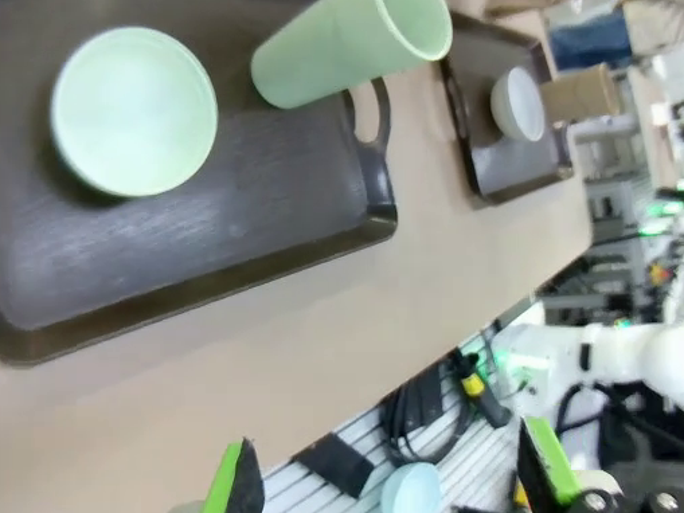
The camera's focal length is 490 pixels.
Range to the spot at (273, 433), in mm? 460 millimetres, roughly.
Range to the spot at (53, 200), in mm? 302 millimetres, roughly.
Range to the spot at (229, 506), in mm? 103 millimetres, roughly.
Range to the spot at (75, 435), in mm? 305 millimetres, roughly.
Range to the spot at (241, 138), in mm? 443 millimetres, roughly.
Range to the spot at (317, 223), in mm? 516 millimetres, roughly.
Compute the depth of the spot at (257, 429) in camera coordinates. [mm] The camera is 443 millimetres from the spot at (257, 429).
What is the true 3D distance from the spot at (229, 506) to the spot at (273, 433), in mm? My estimate is 378 millimetres.
